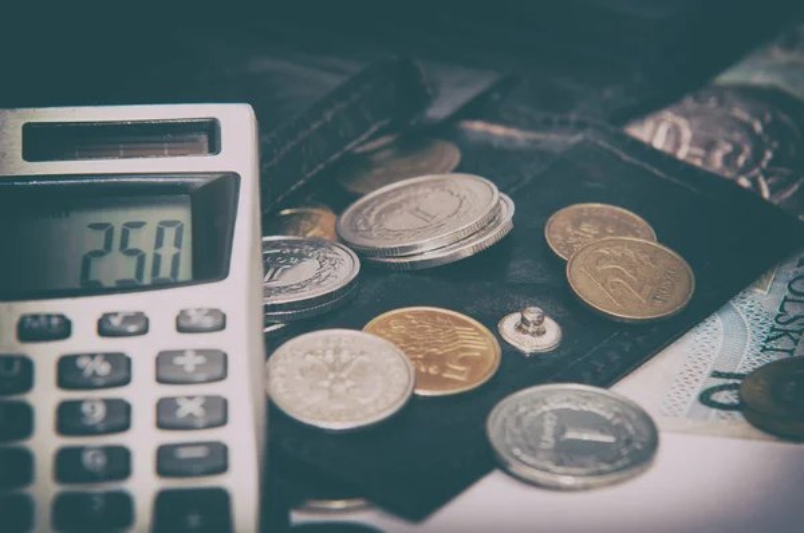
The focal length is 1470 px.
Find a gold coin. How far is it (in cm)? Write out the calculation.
Location: (441, 347)
Edge pixels: (375, 318), (496, 371)
Size in pixels = sqrt((496 - 375)^2 + (371 - 318)^2) = 132 px
True size: about 2.0 cm
Distance from the camera = focal length * true size / size in pixels = 1470 * 2.0 / 132 = 22.3 cm
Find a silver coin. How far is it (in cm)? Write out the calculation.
Location: (571, 435)
Edge pixels: (487, 430), (658, 442)
Size in pixels = sqrt((658 - 487)^2 + (442 - 430)^2) = 171 px
True size: about 2.4 cm
Distance from the camera = focal length * true size / size in pixels = 1470 * 2.4 / 171 = 20.6 cm
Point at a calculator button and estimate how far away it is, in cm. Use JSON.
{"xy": [93, 464], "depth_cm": 18.3}
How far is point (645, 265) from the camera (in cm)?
23.5
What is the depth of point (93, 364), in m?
0.188
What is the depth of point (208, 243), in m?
0.198
